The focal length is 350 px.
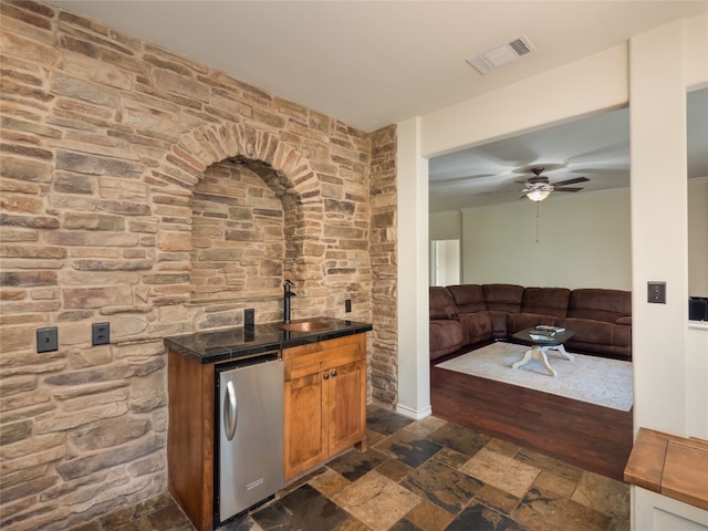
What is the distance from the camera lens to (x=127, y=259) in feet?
6.59

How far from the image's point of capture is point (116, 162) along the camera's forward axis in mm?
1982

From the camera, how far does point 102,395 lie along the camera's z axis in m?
1.92

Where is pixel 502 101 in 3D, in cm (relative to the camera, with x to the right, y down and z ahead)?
(110, -122, 260)

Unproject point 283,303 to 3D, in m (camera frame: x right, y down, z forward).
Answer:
(-0.59, 0.32, 2.94)

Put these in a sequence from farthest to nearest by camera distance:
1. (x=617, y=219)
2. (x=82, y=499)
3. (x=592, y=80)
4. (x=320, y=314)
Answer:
1. (x=617, y=219)
2. (x=320, y=314)
3. (x=592, y=80)
4. (x=82, y=499)

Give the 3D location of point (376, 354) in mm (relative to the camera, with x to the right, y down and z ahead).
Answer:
(222, 871, 3430)

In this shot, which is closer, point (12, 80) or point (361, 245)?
point (12, 80)

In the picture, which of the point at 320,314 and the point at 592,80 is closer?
the point at 592,80

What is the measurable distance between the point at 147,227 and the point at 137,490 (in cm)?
153

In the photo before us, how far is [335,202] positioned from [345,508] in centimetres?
228

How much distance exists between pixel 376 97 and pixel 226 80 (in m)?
1.12

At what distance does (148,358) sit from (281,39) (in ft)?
6.69

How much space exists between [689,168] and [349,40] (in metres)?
5.72

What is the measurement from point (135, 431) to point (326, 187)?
2221 millimetres

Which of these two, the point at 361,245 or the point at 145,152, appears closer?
the point at 145,152

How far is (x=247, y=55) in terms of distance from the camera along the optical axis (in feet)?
7.29

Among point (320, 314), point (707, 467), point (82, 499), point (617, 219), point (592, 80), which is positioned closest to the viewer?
point (707, 467)

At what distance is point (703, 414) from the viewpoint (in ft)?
5.97

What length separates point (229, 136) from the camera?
8.02ft

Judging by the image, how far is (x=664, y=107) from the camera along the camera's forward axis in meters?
1.92

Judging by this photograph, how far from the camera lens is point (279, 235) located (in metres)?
3.06

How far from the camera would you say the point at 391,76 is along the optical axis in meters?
2.46
